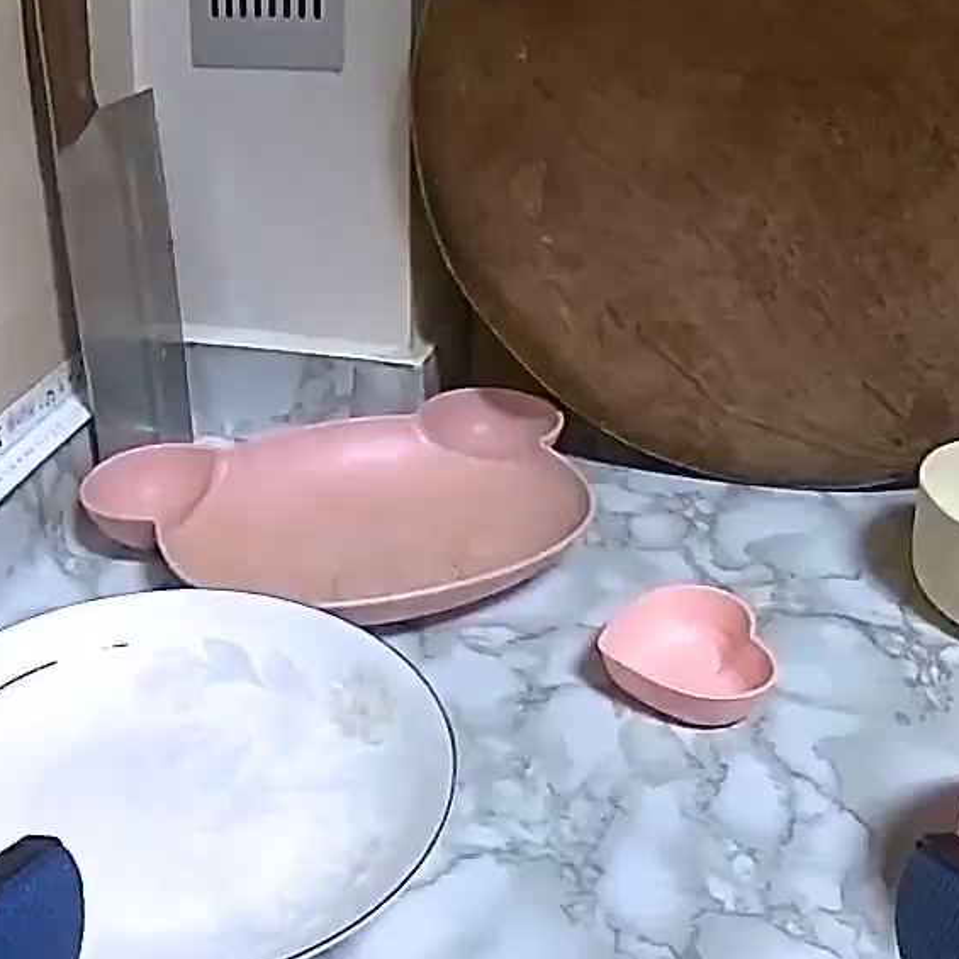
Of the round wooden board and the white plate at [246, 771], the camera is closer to the white plate.
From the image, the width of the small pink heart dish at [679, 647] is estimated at 6.6 cm.
